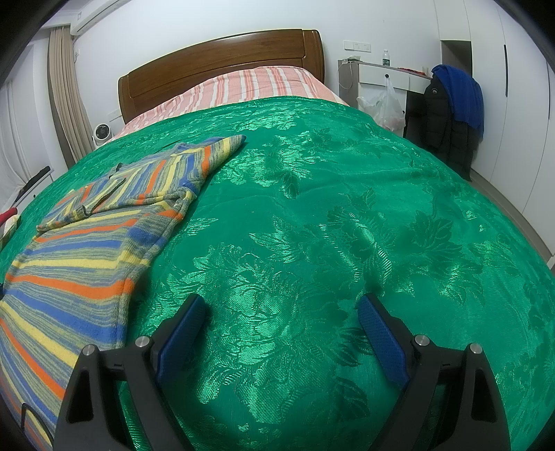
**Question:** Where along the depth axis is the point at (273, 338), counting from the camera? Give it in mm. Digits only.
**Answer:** 87

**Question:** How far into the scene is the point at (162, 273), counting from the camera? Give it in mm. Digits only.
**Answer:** 122

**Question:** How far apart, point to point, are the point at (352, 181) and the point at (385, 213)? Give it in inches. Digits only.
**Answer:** 2.0

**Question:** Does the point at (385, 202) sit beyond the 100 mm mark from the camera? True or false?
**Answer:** True.

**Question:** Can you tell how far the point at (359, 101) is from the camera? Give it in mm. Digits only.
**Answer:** 1183

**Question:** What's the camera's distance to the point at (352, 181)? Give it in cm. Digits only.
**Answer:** 17.7

